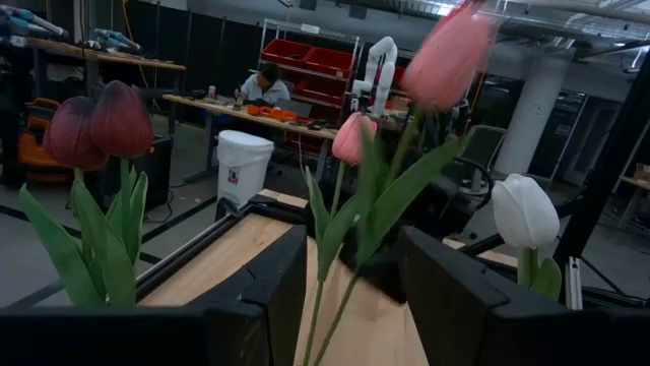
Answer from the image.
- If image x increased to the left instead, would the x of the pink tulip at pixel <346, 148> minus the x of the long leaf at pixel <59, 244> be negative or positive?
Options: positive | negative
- negative
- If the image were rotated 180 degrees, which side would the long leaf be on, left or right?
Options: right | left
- right
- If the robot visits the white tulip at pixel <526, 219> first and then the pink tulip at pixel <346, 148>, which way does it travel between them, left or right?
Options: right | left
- left
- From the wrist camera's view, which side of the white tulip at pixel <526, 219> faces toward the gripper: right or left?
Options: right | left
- left
